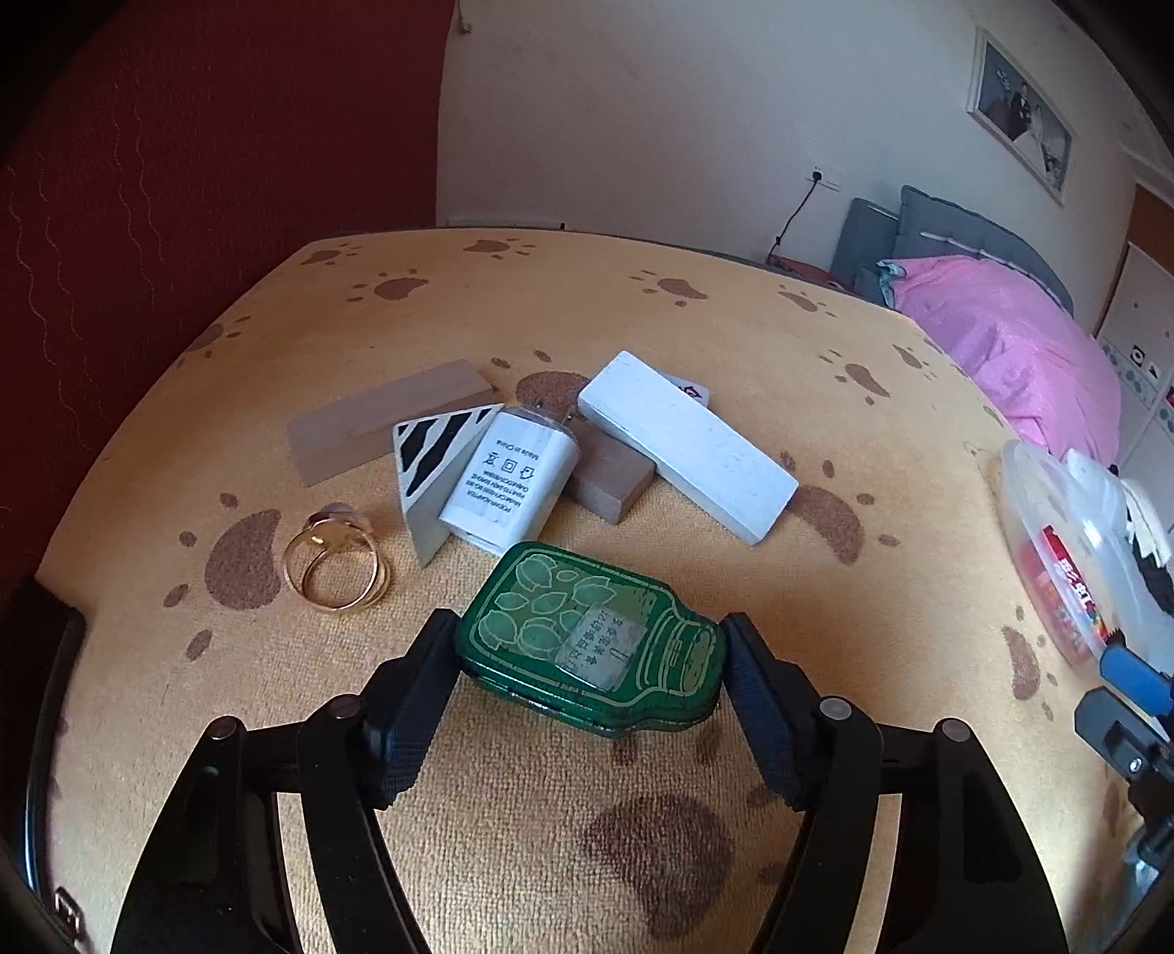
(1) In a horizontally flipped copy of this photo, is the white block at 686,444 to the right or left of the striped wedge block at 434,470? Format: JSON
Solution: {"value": "left"}
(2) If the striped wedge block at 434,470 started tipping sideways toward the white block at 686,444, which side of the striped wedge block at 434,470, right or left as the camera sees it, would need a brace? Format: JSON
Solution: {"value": "right"}
